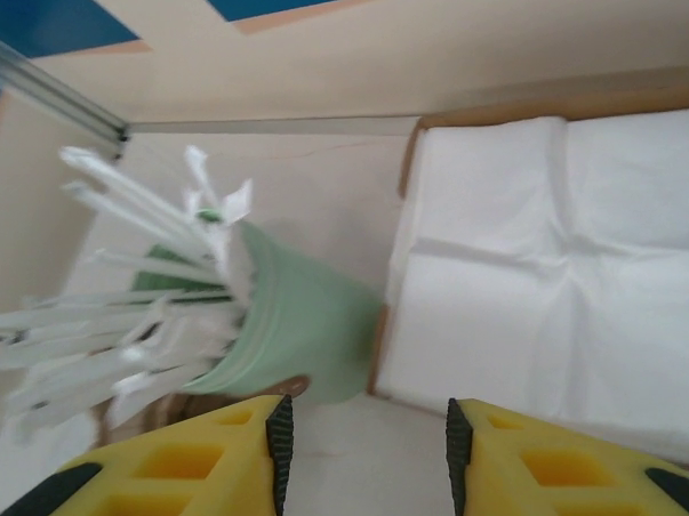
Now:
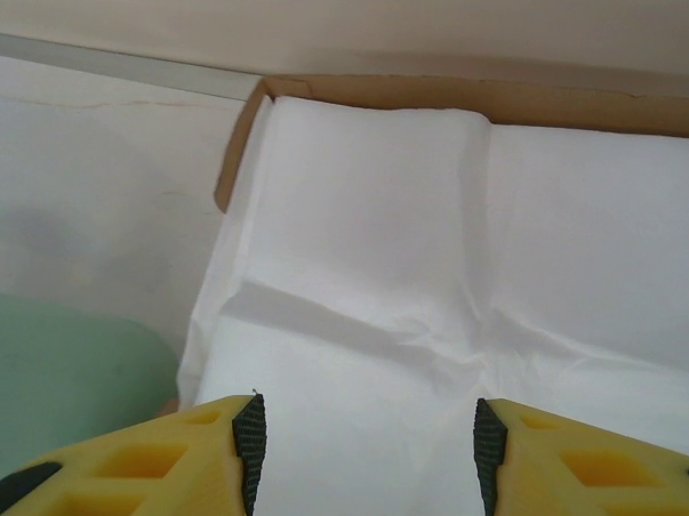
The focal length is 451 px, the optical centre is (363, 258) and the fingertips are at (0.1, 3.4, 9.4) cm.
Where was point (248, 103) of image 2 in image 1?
[412, 135]
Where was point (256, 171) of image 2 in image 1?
[420, 174]
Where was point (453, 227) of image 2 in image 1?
[545, 189]
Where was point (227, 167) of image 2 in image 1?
[404, 173]
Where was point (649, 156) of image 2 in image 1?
[677, 125]
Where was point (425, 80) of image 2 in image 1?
[519, 102]
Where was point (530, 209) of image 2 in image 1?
[597, 171]
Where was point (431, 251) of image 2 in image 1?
[532, 205]
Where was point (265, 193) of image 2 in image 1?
[427, 185]
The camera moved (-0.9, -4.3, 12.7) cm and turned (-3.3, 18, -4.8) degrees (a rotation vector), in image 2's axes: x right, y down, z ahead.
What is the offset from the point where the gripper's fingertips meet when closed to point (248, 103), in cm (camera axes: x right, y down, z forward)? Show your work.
Same point in image 1: (412, 135)
Lens distortion: small
Without the rotation = (412, 135) rotated by (3.3, -18, 4.8) degrees = (280, 103)
Shift in x = 280 - 248 = 32 px
Pixels from centre = 280 - 363 = -83 px
Depth = (focal length * move right - pixels from centre * move ahead) / shift = (451 * (-0.9) - (-83) * 12.7) / 32 = (-405.9 - (-1054.1)) / 32 = 648.2 / 32 = 20.3 cm
Right of the camera = (x - centre x) * depth / focal length = (248 - 363) * 20.3 / 451 = -5.2 cm
Down from the camera = (y - centre y) * depth / focal length = (103 - 258) * 20.3 / 451 = -7.0 cm
Offset = (right, down, depth) - fingertips = (-5.2, -7.0, 20.3) - (0.1, 3.4, 9.4) = (-5.3, -10.4, 10.9) cm
Would closing now pinch that exact spot? no
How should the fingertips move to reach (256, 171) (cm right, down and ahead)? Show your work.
Same point in image 1: (420, 174)
Lens distortion: small
Without the rotation = (420, 174) rotated by (3.3, -18, 4.8) degrees = (285, 145)
Shift in x = 285 - 256 = 29 px
Pixels from centre = 285 - 363 = -78 px
Depth = (focal length * move right - pixels from centre * move ahead) / shift = (451 * (-0.9) - (-78) * 12.7) / 29 = (-405.9 - (-990.6)) / 29 = 584.7 / 29 = 20.2 cm
Right of the camera = (x - centre x) * depth / focal length = (256 - 363) * 20.2 / 451 = -4.8 cm
Down from the camera = (y - centre y) * depth / focal length = (171 - 258) * 20.2 / 451 = -3.9 cm
Offset = (right, down, depth) - fingertips = (-4.8, -3.9, 20.2) - (0.1, 3.4, 9.4) = (-4.9, -7.3, 10.8) cm
Would closing now pinch that exact spot? no
